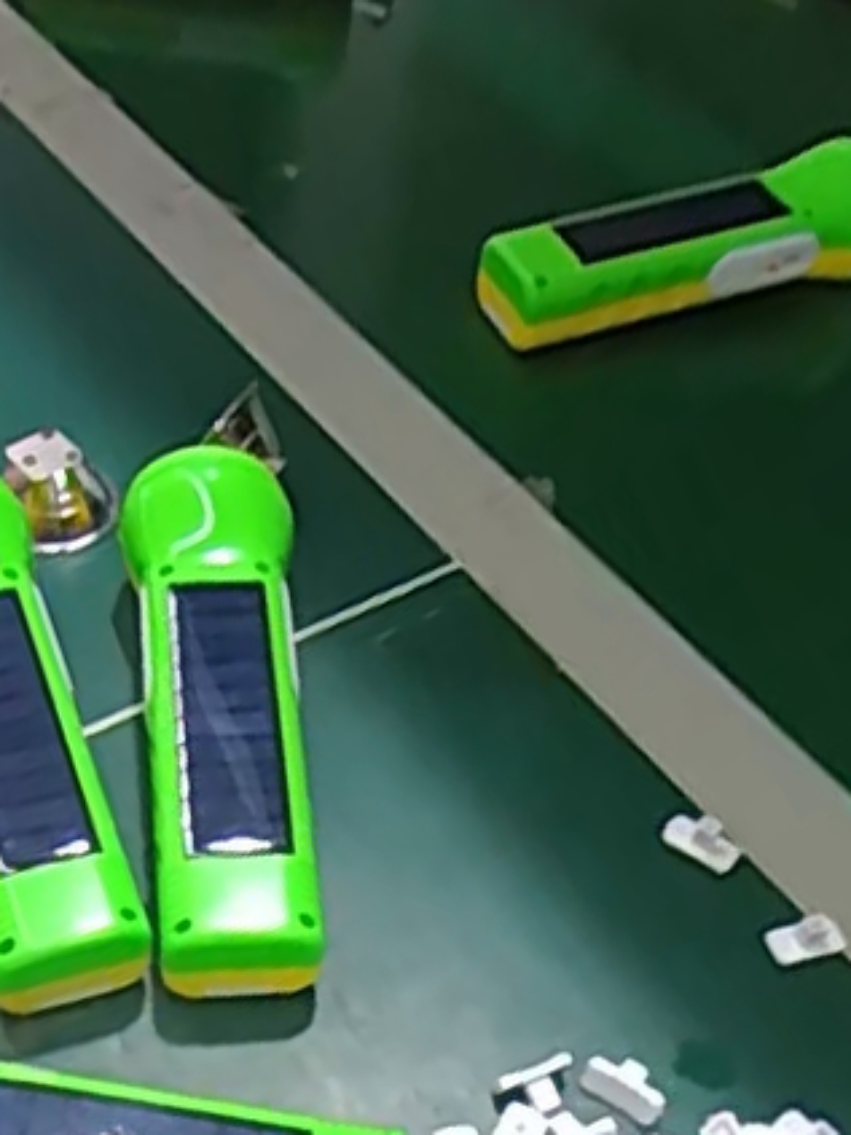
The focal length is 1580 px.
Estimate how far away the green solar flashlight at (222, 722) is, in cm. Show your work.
Edges: (198, 444), (243, 999)
Actual span ≈ 15.8 cm
Span in pixels = √((243 - 198)² + (999 - 444)²) = 557 px
Depth = focal length × actual span / span in pixels = 1580 × 15.8 / 557 = 44.8 cm
